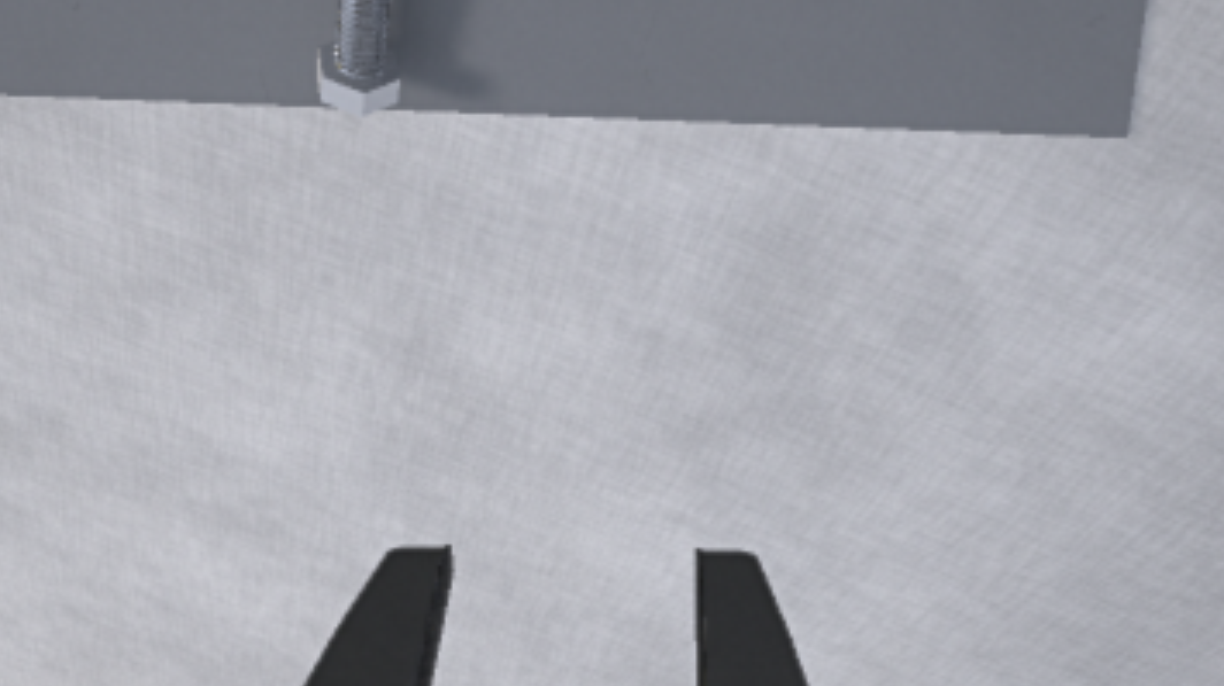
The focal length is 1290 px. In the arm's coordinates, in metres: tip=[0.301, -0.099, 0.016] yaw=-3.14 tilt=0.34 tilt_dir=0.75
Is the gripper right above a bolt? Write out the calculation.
Bolt: pixel (363, 8)
Spot straight below the gripper: (744, 101)
Offset right in the picture ≈ -0.060 m
Offset up in the picture ≈ 0.012 m
Picture right, in the arm's axes = (cos(yaw), sin(yaw)) = (cos(-3.14), sin(-3.14)) = (-1.000, -0.002)
Picture up, in the arm's axes = (-sin(yaw), cos(yaw)) = (0.002, -1.000)
Move = offset right × picture right + offset up × picture up = -0.060 × (-1.000, -0.002) + 0.012 × (0.002, -1.000) = (0.060, -0.012) m
Goal = tip + move = (0.301, -0.099) + (0.060, -0.012) = (0.361, -0.111) m
Distance to move = √(0.060² + (-0.012)²) = 0.061 m
Lined up (within 0.02 m)? 0.061 ≥ 0.02, so no
